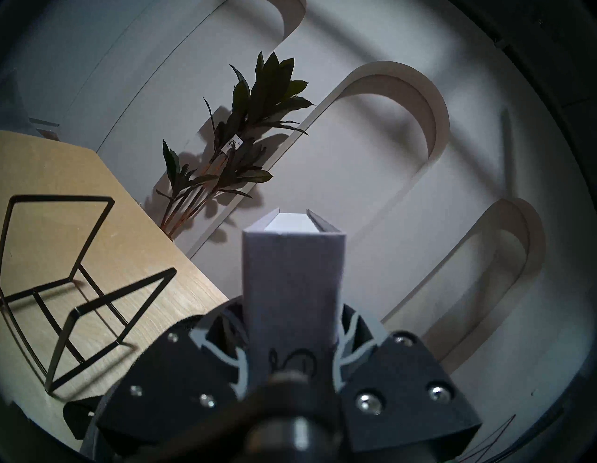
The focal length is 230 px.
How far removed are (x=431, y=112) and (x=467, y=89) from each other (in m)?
0.297

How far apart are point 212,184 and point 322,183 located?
753 millimetres

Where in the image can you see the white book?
(292,284)

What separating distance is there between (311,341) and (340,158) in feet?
5.417

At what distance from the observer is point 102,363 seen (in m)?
0.207

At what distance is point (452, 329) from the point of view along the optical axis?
1.677m

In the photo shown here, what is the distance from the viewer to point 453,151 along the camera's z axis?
1.377m

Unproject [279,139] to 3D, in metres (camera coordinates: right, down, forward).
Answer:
(-0.118, -0.587, 1.420)

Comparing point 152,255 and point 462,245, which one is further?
point 462,245

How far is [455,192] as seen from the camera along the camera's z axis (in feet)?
4.602

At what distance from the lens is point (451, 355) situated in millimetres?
1644

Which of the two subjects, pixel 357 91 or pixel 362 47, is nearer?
pixel 362 47

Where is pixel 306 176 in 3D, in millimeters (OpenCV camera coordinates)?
(60, -398, 1630)

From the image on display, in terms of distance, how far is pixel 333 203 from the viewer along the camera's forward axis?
1.637 m

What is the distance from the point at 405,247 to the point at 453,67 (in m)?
1.295

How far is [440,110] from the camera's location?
4.674 ft

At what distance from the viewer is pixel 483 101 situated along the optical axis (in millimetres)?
1327

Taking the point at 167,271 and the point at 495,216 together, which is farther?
the point at 495,216
